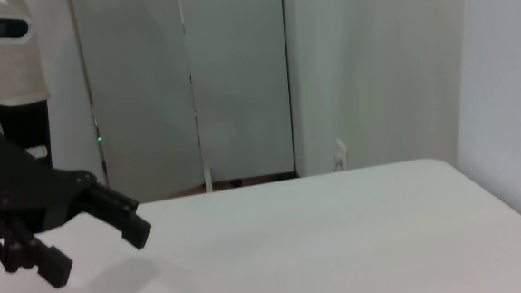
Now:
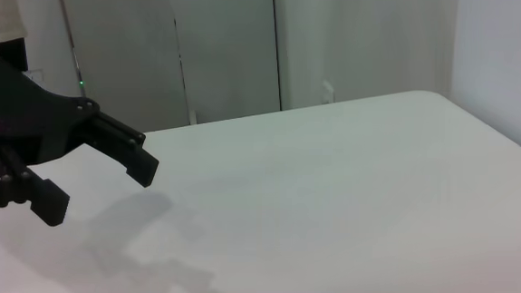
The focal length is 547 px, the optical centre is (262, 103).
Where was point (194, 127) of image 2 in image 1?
[205, 193]
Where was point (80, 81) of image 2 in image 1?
[98, 137]
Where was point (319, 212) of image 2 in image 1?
[324, 283]
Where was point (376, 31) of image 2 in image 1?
[384, 94]
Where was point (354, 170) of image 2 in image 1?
[360, 240]
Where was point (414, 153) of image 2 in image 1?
[419, 222]
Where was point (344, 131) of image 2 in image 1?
[351, 198]
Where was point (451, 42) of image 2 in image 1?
[455, 109]
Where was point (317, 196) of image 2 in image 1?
[323, 266]
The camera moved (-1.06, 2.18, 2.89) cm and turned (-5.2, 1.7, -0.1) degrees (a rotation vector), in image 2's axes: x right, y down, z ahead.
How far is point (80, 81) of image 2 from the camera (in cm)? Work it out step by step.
In image 1: (98, 137)
Lens distortion: small
Without the rotation = (98, 137) rotated by (5.2, -1.7, 0.1) degrees = (80, 87)
Disparity in y = 87 - 81 = 6 px, too small to triangulate
Depth: about 200.8 cm
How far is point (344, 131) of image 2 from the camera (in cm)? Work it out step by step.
In image 1: (351, 198)
Lens distortion: small
Without the rotation = (351, 198) rotated by (5.2, -1.7, 0.1) degrees = (333, 147)
Disparity in y = 147 - 131 = 16 px
Pixels from centre = 147 - 103 = 44 px
Depth = (focal length * move down - pixels from centre * move ahead) / disparity = (547 * 2.18 - 44 * 2.89) / 16 = (1192.46 - 127.16) / 16 = 1065.3 / 16 = 66.6 cm
